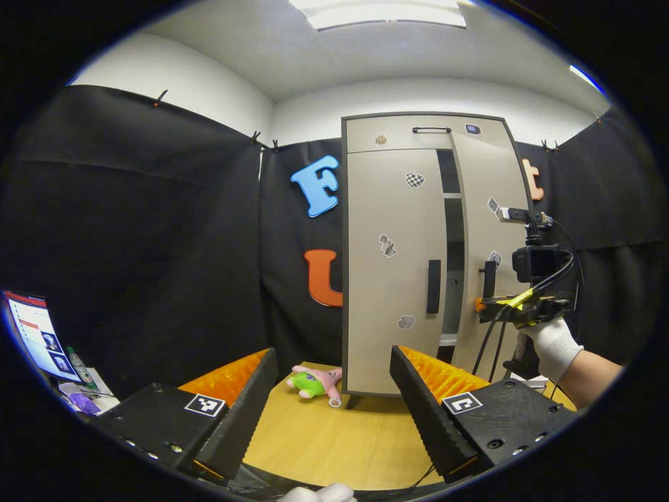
What depth would a depth sensor at the camera report for the surface at [412, 130]?
(a) 50.8 centimetres
(b) 88.7 centimetres
(c) 270.9 centimetres
(d) 155.0 centimetres
(a) 50.8 centimetres
Is the surface at [327, 299] less than 200 centimetres from the camera?
(a) Yes
(b) No
(a) Yes
Report the depth value at the surface at [349, 95].
(a) 282.9 centimetres
(b) 132.8 centimetres
(c) 602.7 centimetres
(b) 132.8 centimetres
Estimate depth: the surface at [280, 213].
(a) 211.2 centimetres
(b) 105.6 centimetres
(b) 105.6 centimetres
